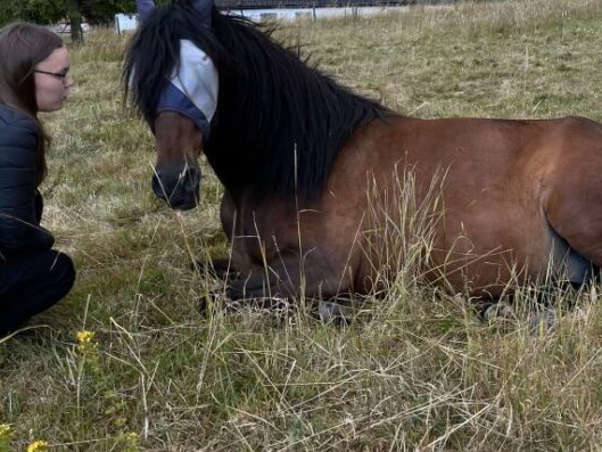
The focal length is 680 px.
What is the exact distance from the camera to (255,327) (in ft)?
9.49

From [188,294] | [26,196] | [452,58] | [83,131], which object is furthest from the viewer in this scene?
[452,58]

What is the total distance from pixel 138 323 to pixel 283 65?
137cm

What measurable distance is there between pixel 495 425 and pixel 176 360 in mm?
1212

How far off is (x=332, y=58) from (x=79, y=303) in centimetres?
727

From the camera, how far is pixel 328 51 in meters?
10.4

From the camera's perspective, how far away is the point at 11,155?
2699mm

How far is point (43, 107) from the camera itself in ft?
9.91

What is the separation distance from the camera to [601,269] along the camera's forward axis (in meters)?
2.96

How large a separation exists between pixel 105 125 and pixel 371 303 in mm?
5032

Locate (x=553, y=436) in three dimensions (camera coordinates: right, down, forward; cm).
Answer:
(75, 61, 202)

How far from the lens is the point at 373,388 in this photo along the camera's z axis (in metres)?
2.32

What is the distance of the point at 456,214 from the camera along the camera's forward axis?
3.16m

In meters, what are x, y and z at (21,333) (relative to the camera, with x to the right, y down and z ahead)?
(-1.23, 0.46, 3.14)

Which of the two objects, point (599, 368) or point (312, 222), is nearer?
point (599, 368)

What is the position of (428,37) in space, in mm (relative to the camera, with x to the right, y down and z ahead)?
(2078, -3076, 10730)

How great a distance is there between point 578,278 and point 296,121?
59.3 inches

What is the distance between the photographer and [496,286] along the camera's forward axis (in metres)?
3.14

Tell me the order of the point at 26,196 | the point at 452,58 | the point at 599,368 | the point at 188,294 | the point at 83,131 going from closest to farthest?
the point at 599,368 → the point at 26,196 → the point at 188,294 → the point at 83,131 → the point at 452,58

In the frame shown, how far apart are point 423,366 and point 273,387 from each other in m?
0.53

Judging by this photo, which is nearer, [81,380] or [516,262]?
[81,380]

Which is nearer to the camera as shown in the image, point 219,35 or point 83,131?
point 219,35

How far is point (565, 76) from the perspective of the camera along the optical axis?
24.9ft
